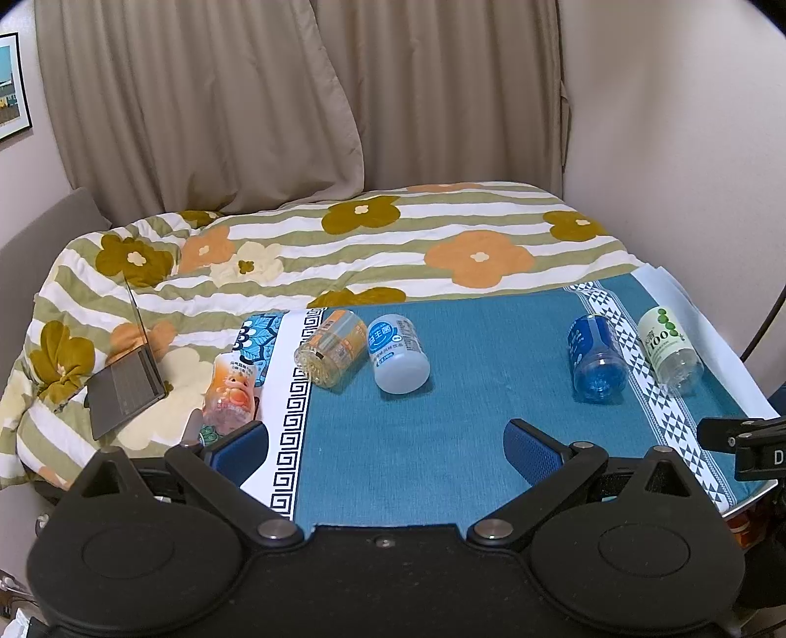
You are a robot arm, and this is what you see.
If you cut out the white cup located at (398,354) and the half-open laptop located at (128,388) and pasted them in a row keeping their left-to-right order, which would be leftmost, the white cup located at (398,354) or the half-open laptop located at (128,388)? -> the half-open laptop
Suppose scene points in front of the lens get negative z values. Which object's z is the maximum of the two, the orange cup located at (231,393) or the half-open laptop located at (128,388)? -> the orange cup
Suppose someone exchanges the positions of the white cup located at (398,354) and the half-open laptop located at (128,388); where would the white cup located at (398,354) sit relative to the half-open laptop located at (128,388) in the photo, left or right? -> left
Panning which way, right or left, would bring the orange cup located at (231,393) through the centre of the view before it exits? -> left
Pushed sideways the long way to the frame's border, which border does the orange cup located at (231,393) hit, left or right? -> right
